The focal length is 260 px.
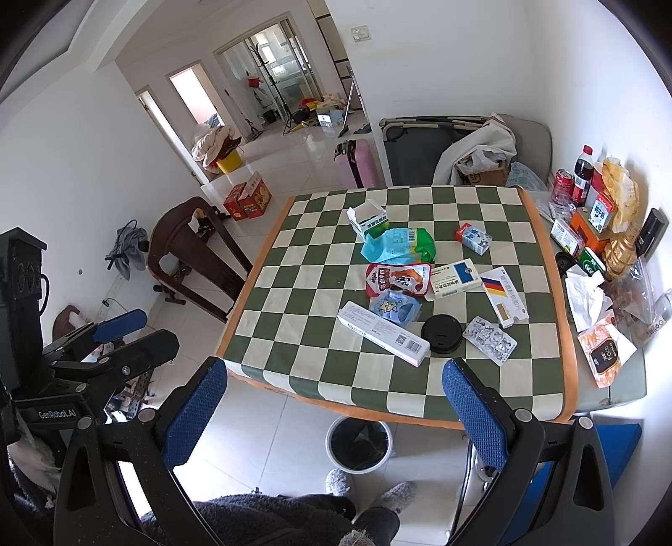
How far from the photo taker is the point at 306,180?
240.2cm

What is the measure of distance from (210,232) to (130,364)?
8.368ft

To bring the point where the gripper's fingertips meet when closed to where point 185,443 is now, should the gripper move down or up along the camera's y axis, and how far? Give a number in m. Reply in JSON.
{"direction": "down", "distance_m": 0.023}

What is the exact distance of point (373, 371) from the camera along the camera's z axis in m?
0.495

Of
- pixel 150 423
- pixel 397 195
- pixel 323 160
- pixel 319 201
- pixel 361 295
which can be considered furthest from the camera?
pixel 323 160

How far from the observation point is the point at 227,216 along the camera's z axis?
2433mm

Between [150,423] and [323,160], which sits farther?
[323,160]

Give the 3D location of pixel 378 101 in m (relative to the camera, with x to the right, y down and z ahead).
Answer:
(0.235, -0.991, 1.117)

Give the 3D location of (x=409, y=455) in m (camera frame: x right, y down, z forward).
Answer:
(0.330, 0.739, 0.924)

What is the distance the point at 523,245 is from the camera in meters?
0.531

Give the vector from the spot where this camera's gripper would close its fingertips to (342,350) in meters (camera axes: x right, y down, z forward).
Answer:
(0.016, 0.102, 0.414)

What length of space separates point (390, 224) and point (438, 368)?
42.3 centimetres

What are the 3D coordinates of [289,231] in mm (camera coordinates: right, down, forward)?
(-147, -179, 831)

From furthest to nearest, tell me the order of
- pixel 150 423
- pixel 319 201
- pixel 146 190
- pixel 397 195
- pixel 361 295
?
pixel 146 190 > pixel 319 201 > pixel 397 195 > pixel 361 295 > pixel 150 423

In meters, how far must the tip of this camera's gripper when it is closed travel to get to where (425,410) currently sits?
0.405

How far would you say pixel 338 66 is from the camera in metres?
2.625

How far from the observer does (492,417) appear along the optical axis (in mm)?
73

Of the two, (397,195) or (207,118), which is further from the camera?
(207,118)

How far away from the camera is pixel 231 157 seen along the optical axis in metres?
3.127

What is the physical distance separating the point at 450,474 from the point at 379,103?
6.013 ft

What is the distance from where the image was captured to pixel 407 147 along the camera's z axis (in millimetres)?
1233

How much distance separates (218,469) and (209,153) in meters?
3.438

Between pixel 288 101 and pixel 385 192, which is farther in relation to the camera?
pixel 288 101

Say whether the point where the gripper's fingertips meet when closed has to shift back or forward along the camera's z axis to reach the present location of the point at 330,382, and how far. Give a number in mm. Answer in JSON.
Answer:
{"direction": "forward", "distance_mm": 379}

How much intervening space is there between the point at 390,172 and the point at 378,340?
1.234m

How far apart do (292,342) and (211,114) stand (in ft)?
14.142

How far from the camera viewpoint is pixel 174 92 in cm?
226.4
